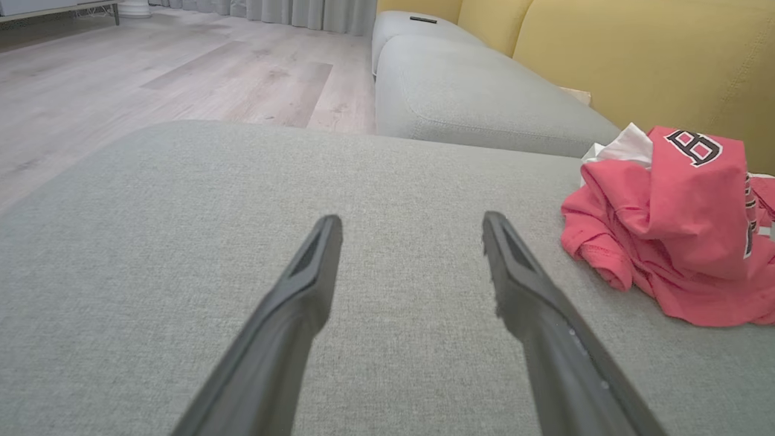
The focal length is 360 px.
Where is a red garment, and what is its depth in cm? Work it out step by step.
Position in the image: (660, 222)
Edge pixels: (656, 299), (737, 140)
Apparent span = sqrt((737 - 656)^2 + (299 - 140)^2) = 178 px
Physical span: about 13.3 cm
Distance from the camera = focal length * physical span / apparent span = 360 * 13.3 / 178 = 26.9 cm
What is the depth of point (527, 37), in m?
1.565
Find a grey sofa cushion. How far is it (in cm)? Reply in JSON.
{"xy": [458, 96], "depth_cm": 80.3}
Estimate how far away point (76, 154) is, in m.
0.994
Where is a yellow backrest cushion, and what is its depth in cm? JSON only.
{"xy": [719, 64], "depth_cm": 70.0}
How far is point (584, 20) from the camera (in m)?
1.162
